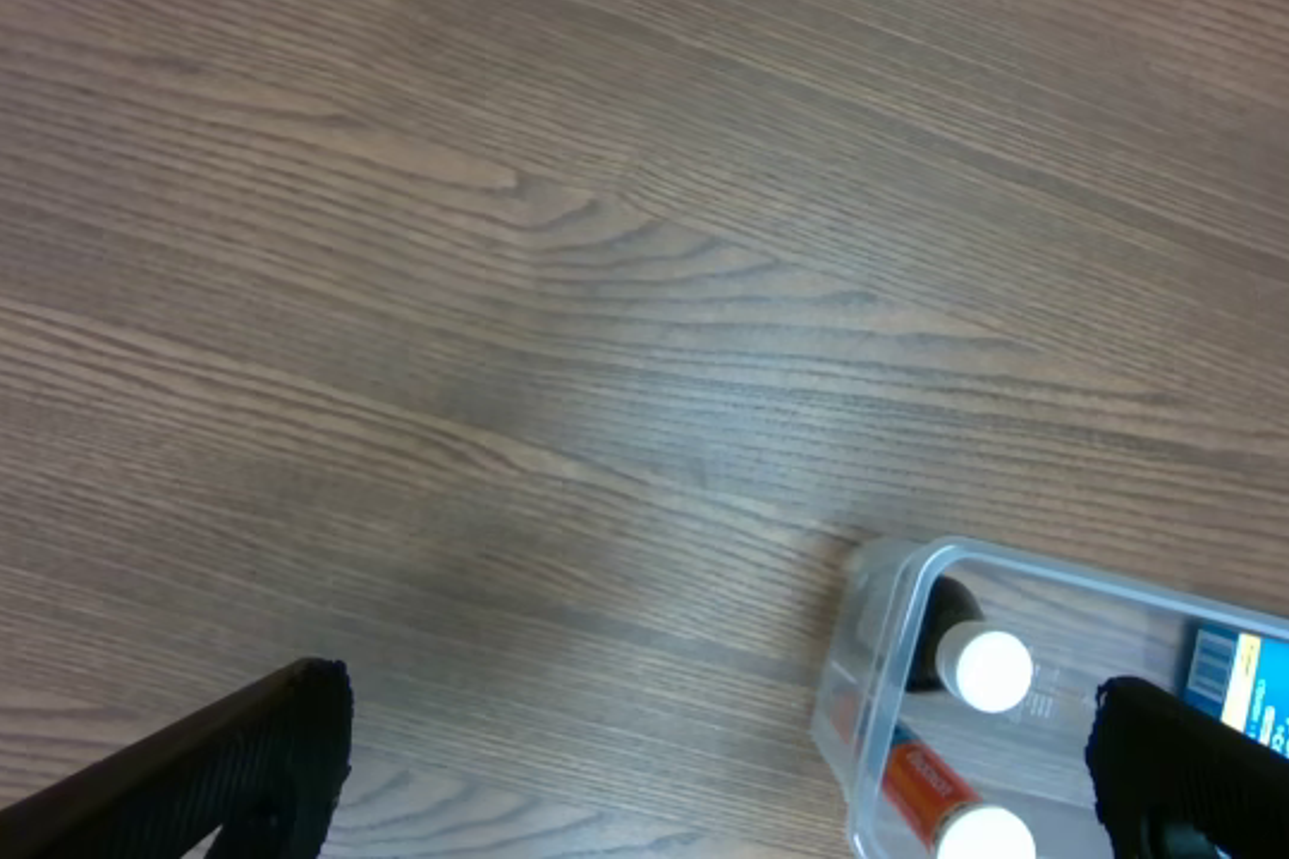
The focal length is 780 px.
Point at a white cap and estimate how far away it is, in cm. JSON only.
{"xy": [984, 659], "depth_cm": 28.1}
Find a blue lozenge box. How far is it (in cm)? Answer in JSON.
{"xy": [1280, 690], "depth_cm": 39.2}
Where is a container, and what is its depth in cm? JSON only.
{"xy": [1101, 623], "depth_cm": 41.8}
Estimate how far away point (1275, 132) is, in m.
0.441
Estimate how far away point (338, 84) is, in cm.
35.5
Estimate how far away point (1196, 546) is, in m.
0.429
